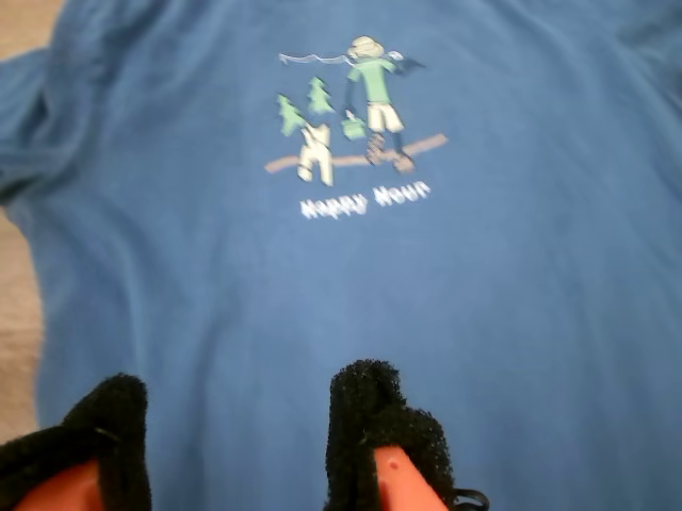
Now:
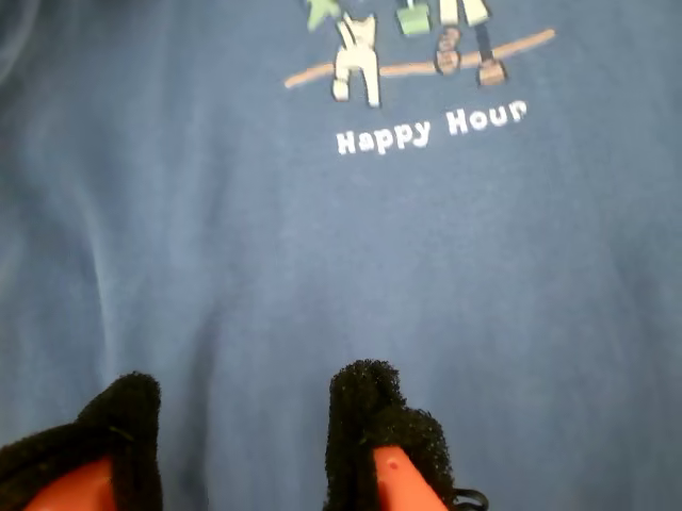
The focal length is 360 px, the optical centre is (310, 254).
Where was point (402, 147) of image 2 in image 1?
[348, 214]
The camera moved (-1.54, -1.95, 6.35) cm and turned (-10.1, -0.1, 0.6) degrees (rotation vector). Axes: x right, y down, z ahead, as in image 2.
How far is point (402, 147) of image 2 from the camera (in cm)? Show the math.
Match in image 1: (348, 214)
Lens distortion: small
With the camera's turn undone = (348, 214) rotated by (10.1, 0.1, -0.6) degrees = (349, 147)
Disparity in x = 349 - 402 = -53 px
Pixels from centre = 349 - 310 = 39 px
Depth = (focal length · move right - pixels from centre · move ahead) / disparity = (360 · (-1.54) - 39 · 6.35) / (-53) = (-554.4 - 247.65) / (-53) = -802.05 / (-53) = 15.1 cm
